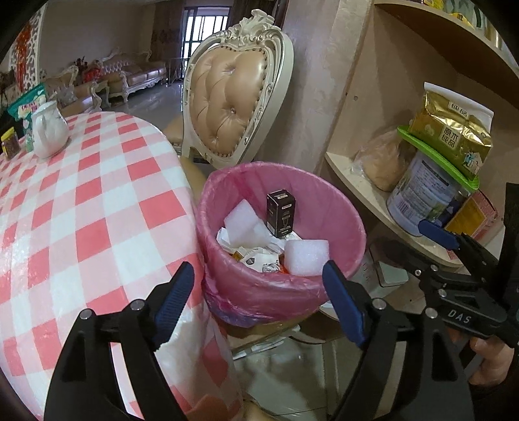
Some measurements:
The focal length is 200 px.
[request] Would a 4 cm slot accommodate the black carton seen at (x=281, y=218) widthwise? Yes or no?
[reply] no
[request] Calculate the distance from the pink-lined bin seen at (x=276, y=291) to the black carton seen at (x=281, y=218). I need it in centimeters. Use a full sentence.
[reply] Measured in 3D, the distance from the pink-lined bin seen at (x=276, y=291) to the black carton seen at (x=281, y=218) is 19.2 cm.
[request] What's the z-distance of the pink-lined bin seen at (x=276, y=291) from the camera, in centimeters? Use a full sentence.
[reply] The camera is separated from the pink-lined bin seen at (x=276, y=291) by 18.9 cm.
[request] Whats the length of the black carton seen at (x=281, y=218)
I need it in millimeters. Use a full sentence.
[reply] The actual length of the black carton seen at (x=281, y=218) is close to 97 mm.
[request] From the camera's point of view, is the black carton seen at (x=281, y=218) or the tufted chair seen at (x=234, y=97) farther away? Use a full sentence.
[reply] In terms of distance to the camera, between the tufted chair seen at (x=234, y=97) and the black carton seen at (x=281, y=218) the larger belongs to the tufted chair.
